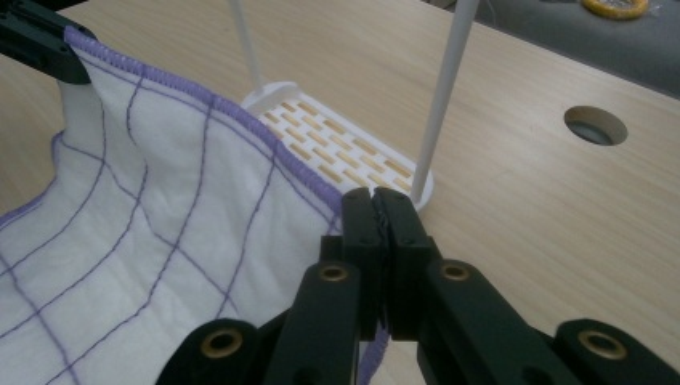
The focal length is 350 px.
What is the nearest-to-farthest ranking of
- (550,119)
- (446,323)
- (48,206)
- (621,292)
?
1. (446,323)
2. (621,292)
3. (48,206)
4. (550,119)

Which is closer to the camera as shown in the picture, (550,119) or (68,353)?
(68,353)

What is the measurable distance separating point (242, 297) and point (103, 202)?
12.6cm

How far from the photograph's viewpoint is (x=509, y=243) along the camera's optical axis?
22.8 cm

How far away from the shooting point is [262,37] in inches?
15.05

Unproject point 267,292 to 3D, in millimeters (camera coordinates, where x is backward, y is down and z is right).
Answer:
(-186, 54, -39)

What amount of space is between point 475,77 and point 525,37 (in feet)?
4.72

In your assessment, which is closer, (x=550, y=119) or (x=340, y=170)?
(x=340, y=170)

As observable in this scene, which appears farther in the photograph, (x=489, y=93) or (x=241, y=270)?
(x=489, y=93)

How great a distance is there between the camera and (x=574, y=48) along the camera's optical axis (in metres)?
1.43

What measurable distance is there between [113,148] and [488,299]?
0.24 m

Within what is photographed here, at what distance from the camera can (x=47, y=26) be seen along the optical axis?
0.18 m

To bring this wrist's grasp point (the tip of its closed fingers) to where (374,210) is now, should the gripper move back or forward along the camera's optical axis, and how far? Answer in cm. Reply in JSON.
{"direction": "back", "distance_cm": 1.8}

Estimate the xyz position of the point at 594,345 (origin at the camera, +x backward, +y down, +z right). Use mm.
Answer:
(-54, 24, 40)

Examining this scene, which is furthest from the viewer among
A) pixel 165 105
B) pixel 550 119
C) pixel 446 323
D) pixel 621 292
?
pixel 550 119

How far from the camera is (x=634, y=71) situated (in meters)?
1.33

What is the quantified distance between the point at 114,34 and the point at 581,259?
1.617 ft

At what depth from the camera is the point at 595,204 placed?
0.24m

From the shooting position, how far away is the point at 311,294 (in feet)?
0.21

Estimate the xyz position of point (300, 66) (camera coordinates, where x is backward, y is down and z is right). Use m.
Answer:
(-0.349, -0.126, -0.039)

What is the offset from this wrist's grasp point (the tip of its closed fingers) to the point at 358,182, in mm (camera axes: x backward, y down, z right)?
(-133, -14, 5)

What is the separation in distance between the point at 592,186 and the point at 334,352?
0.28m

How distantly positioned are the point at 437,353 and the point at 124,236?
227mm

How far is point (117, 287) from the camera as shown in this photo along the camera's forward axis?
214mm

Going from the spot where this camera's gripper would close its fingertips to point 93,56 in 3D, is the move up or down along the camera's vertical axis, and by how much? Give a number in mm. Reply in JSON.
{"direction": "up", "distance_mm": 77}

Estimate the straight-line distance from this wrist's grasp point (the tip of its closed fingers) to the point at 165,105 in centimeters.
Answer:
13.0

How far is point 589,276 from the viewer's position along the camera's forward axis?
8.39 inches
